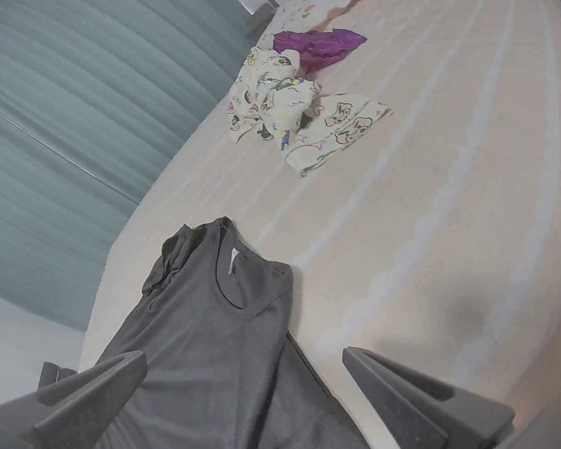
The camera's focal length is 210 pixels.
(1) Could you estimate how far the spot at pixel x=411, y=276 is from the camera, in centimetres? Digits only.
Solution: 14.2
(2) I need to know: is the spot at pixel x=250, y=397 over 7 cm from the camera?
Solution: yes
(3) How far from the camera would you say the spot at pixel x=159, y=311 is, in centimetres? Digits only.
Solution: 30.3
